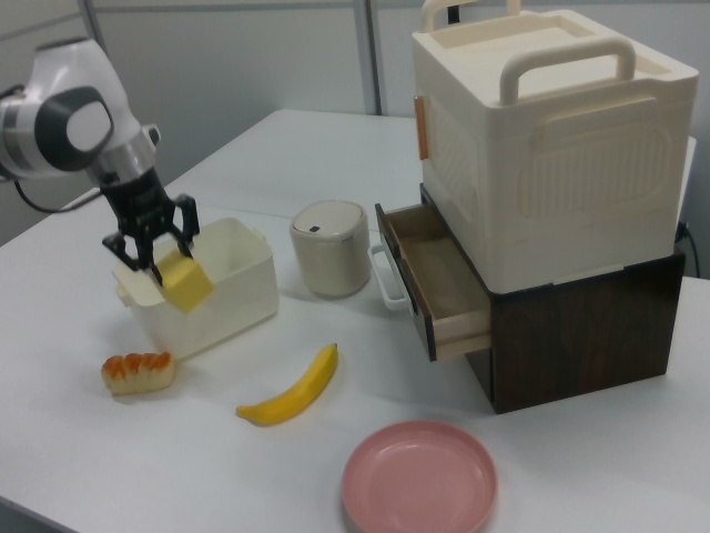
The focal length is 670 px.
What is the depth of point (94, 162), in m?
0.849
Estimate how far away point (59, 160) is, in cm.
74.9
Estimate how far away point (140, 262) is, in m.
0.956
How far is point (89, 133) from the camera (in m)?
0.770
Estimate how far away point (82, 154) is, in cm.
76.5
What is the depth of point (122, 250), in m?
0.926
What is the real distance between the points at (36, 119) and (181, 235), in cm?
29.2
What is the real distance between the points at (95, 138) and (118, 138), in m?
0.064
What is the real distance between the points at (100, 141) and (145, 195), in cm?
12.4
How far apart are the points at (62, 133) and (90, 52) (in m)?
0.120
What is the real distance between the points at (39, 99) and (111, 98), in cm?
9.6
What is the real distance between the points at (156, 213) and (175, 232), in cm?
4.0
